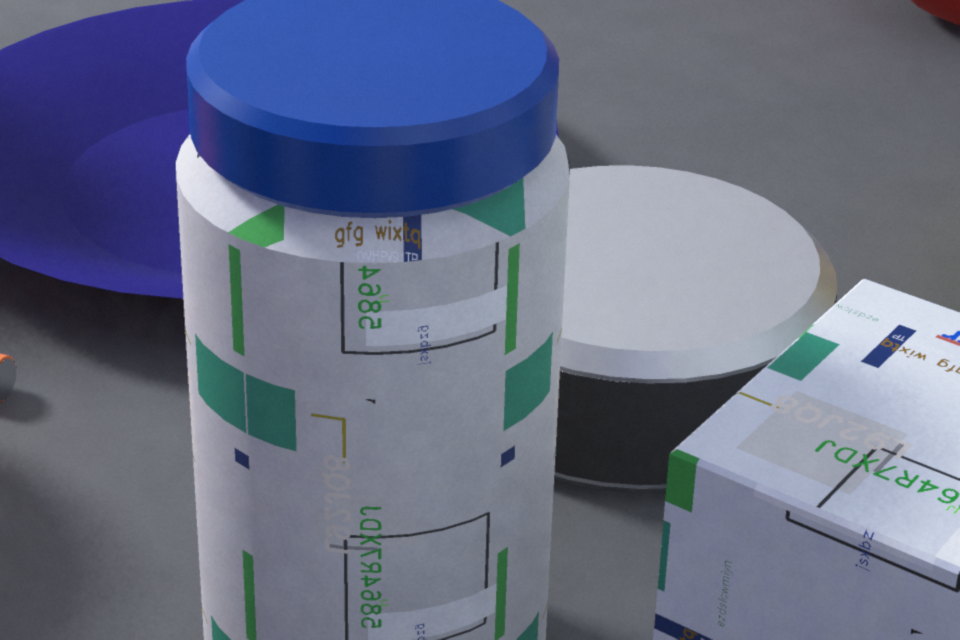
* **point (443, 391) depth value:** 32.9 cm.
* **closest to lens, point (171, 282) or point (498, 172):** Point (498, 172).
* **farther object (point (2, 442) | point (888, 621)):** Point (2, 442).
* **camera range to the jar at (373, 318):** 31.9 cm.
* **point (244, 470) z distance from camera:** 34.3 cm.
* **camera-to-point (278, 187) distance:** 31.4 cm.
